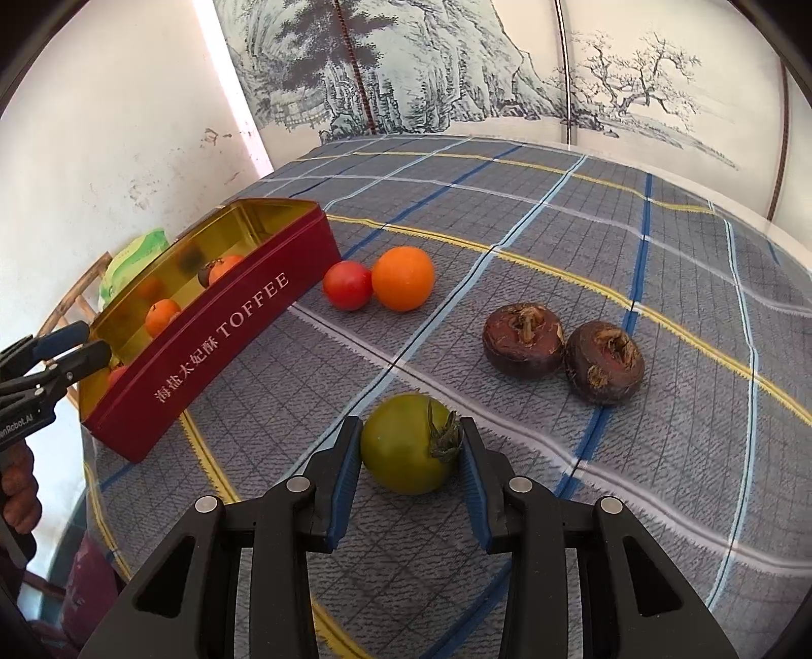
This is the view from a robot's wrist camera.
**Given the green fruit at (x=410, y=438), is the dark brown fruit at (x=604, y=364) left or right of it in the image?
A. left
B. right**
B

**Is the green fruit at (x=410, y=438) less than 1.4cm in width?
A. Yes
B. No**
B

